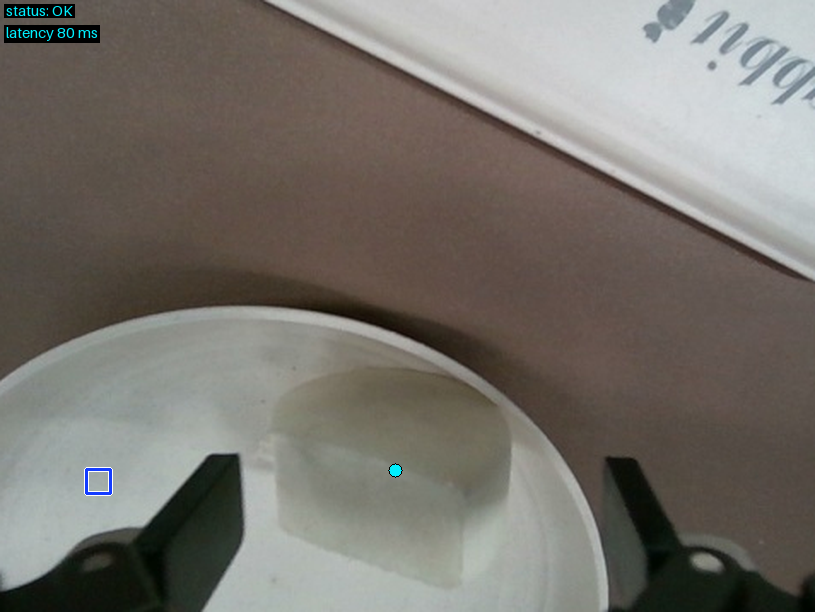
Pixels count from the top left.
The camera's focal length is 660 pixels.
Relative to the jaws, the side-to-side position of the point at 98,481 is 93 millimetres left.
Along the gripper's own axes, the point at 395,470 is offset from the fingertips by 5 millimetres left, 12 millimetres up and 9 millimetres back.
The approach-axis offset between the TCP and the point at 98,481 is 20 millimetres.
